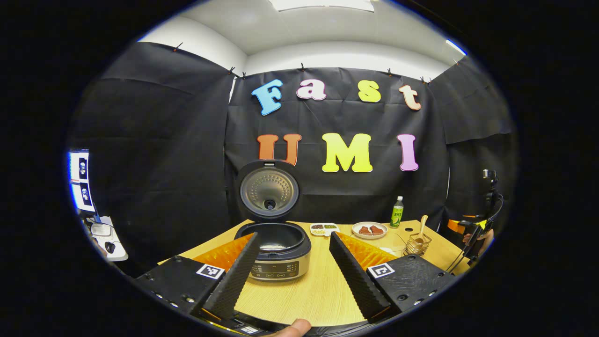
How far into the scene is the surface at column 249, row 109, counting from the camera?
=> Maybe 106.2 centimeters.
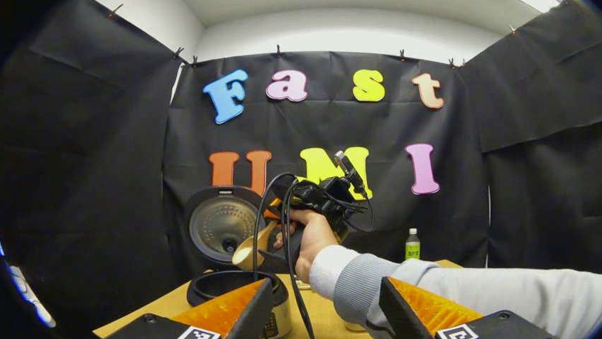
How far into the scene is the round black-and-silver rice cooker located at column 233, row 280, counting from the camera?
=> Maybe 50.1 centimeters.
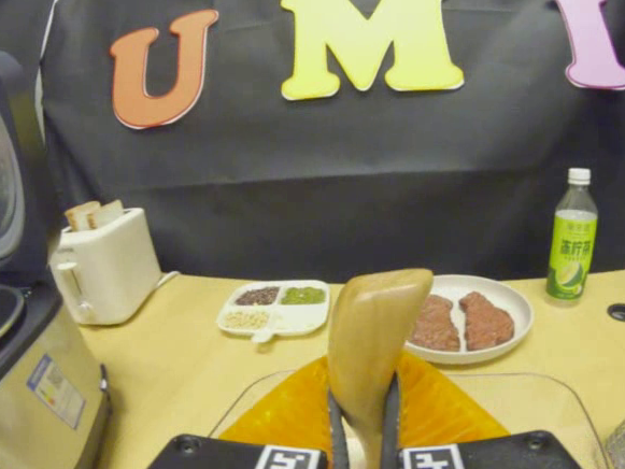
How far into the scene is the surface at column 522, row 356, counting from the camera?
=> Maybe 32.1 centimeters.
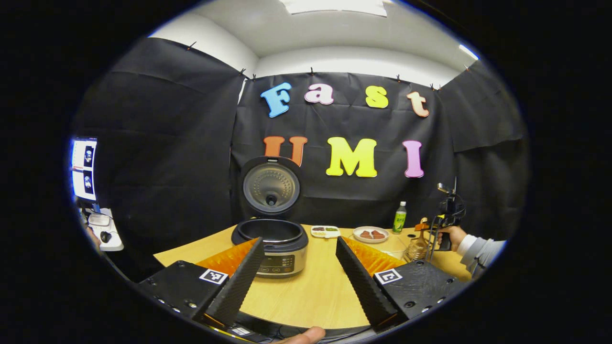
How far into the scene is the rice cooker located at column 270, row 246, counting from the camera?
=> Maybe 32.7 centimeters.
